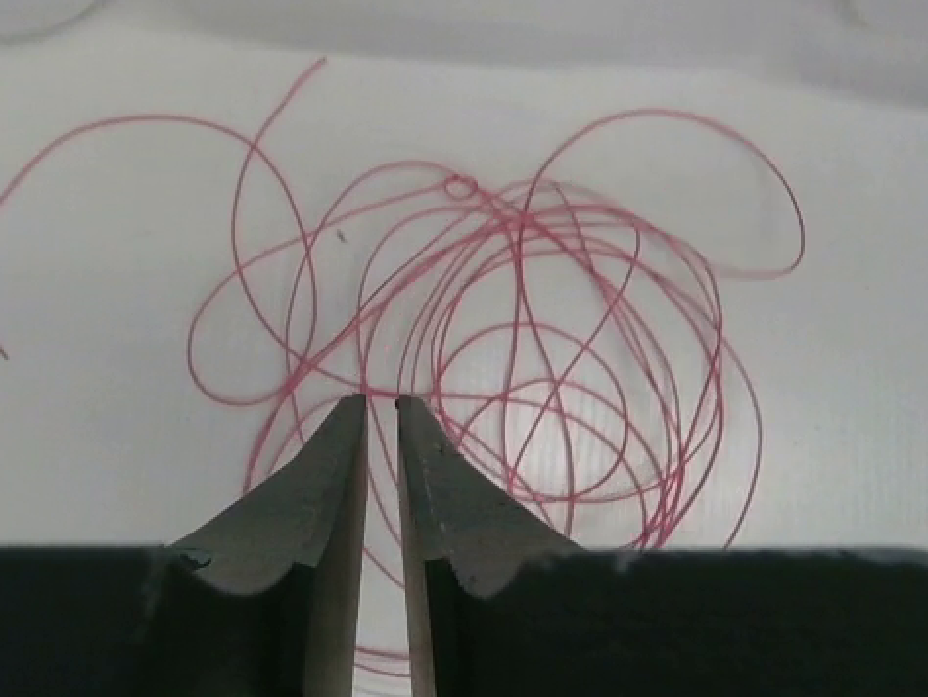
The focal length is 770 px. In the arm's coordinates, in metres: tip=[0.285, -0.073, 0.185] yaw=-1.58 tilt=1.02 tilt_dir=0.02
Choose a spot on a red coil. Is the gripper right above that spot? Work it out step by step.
Red coil: pixel (457, 188)
Spot straight below the gripper: (402, 421)
Offset right in the picture ≈ 0.024 m
Offset up in the picture ≈ 0.099 m
Picture right, in the arm's axes = (cos(yaw), sin(yaw)) = (cos(-1.58), sin(-1.58)) = (-0.009, -1.000)
Picture up, in the arm's axes = (-sin(yaw), cos(yaw)) = (1.000, -0.009)
Move = offset right × picture right + offset up × picture up = 0.024 × (-0.009, -1.000) + 0.099 × (1.000, -0.009) = (0.099, -0.025) m
Goal = tip + move = (0.285, -0.073) + (0.099, -0.025) = (0.384, -0.098) m
Length of the move = √(0.099² + (-0.025)²) = 0.102 m
Lined up (within 0.02 m)? 0.102 ≥ 0.02, so no
